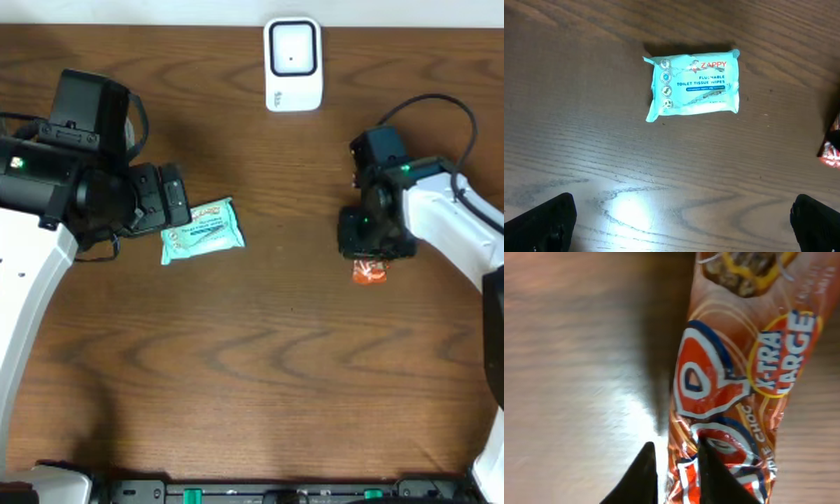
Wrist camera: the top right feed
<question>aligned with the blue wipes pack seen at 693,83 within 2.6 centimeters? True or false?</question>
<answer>true</answer>
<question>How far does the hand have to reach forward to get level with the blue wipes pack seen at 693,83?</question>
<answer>19.8 centimeters</answer>
